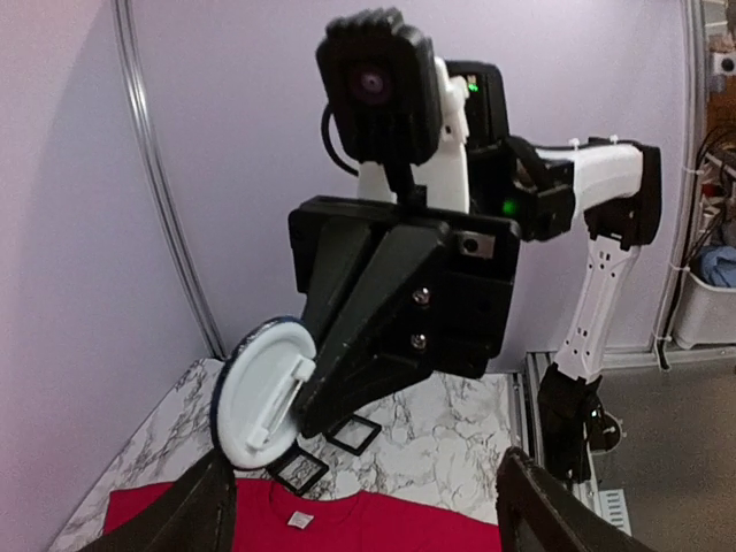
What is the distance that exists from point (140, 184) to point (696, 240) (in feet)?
3.59

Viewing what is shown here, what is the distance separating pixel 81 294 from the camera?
57.2 cm

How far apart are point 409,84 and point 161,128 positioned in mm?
781

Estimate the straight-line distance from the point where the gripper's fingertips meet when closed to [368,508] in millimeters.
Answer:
480

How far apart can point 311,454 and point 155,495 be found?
0.28 m

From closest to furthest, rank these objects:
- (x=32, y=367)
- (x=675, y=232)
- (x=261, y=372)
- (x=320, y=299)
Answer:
(x=261, y=372), (x=320, y=299), (x=32, y=367), (x=675, y=232)

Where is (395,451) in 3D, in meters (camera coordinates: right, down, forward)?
(0.048, 0.286, 0.574)

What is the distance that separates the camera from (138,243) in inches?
28.30

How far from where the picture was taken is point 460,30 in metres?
0.52

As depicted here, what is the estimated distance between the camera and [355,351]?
118 mm

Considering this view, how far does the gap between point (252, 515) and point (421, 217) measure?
1.763ft

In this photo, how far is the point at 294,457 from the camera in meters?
0.58

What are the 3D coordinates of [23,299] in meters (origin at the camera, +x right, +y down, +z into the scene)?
(-0.539, 0.046, 0.456)

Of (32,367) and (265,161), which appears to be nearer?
(32,367)

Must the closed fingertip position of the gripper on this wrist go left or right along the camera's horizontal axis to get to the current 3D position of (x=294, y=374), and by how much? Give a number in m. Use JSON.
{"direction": "left", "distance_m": 0.019}

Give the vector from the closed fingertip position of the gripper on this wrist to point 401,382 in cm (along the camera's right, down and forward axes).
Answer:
(1.4, -0.9, 5.5)

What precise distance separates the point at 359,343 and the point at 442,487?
1.611 ft

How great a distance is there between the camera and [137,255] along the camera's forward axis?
714 millimetres

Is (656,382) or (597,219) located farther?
(656,382)

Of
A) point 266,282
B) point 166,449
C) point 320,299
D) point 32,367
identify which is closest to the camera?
point 320,299

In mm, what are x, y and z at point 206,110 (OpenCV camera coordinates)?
(-307, -309, 676)

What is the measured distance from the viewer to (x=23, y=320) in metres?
0.45

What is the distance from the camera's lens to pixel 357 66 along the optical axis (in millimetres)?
117

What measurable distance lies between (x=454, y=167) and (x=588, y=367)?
0.43 m

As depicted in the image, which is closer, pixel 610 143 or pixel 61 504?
pixel 610 143

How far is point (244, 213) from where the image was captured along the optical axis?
0.76 metres

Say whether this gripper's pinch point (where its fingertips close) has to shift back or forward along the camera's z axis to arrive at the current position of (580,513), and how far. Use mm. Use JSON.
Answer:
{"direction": "back", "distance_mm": 34}
